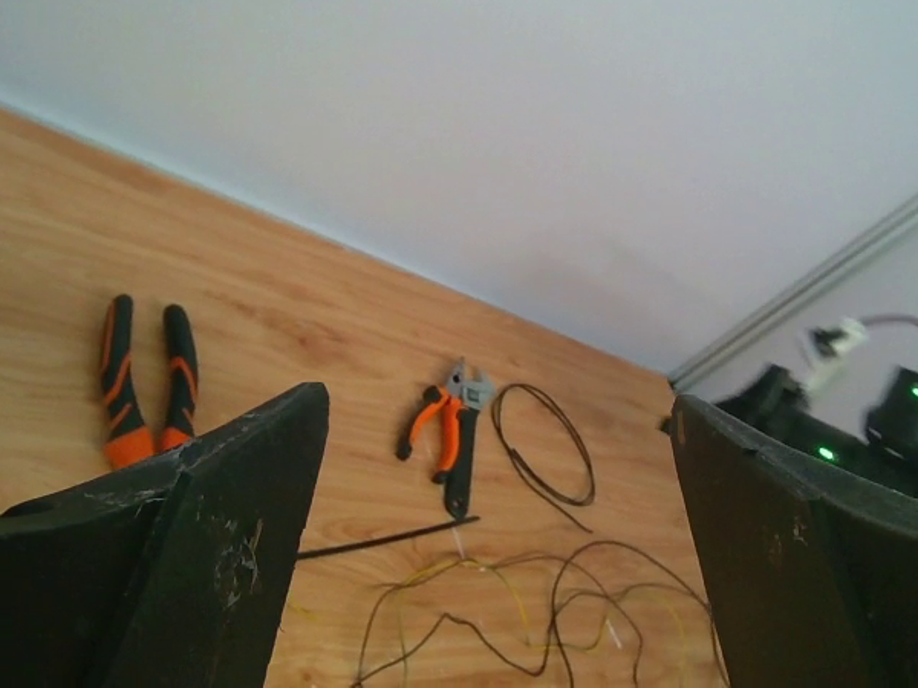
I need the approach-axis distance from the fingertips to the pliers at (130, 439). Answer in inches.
Around 3.6 in to go.
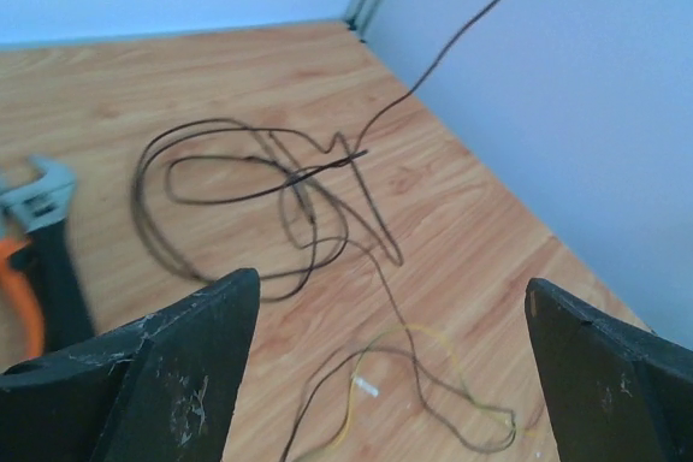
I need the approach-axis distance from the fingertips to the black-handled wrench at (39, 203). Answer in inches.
Around 5.2 in to go.
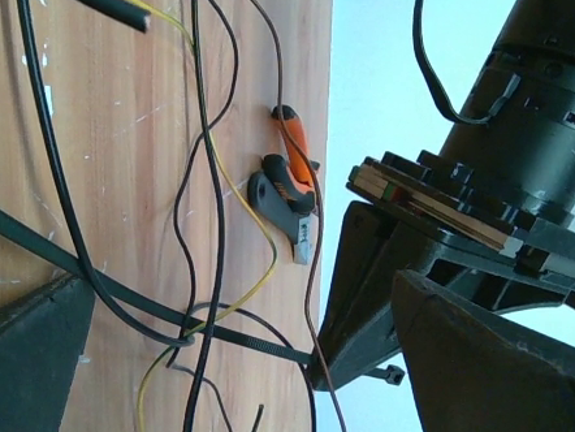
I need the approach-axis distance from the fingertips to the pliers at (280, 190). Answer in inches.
Around 6.5 in to go.
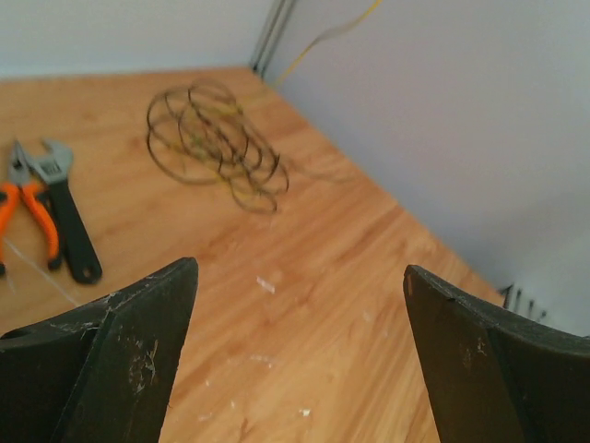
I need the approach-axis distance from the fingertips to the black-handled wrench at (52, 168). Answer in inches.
Around 8.1 in to go.
